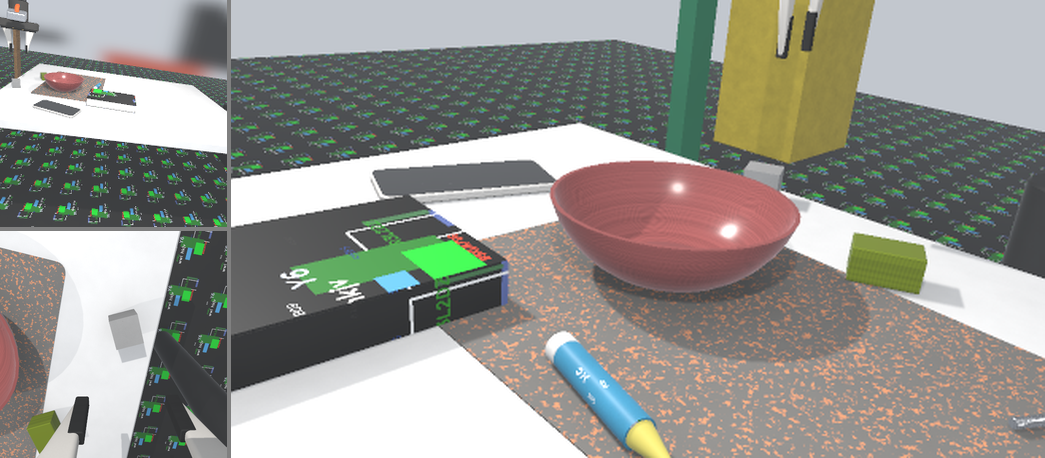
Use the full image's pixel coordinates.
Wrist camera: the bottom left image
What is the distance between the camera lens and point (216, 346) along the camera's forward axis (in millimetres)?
1000

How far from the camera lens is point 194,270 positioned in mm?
891

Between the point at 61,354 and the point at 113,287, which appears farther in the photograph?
the point at 61,354

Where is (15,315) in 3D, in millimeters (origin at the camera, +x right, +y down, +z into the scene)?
(-109, -33, 255)

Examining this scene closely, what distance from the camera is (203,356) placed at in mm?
1015

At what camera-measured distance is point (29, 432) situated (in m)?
0.277

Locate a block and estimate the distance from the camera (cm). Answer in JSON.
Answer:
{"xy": [125, 329], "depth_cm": 23.7}

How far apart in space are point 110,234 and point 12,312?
13.4 centimetres

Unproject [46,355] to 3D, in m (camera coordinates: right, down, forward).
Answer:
(-0.079, 0.013, 0.273)

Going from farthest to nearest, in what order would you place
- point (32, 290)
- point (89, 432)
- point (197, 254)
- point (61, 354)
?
point (197, 254)
point (89, 432)
point (61, 354)
point (32, 290)

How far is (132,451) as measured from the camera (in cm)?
117.1

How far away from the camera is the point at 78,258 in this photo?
0.788 feet

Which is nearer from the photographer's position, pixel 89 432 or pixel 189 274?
pixel 89 432

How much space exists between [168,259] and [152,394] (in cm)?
88.9

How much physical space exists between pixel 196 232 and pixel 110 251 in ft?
2.463

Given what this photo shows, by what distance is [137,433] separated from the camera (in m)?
1.136

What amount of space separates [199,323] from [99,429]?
2.558 feet

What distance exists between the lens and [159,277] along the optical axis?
0.250m
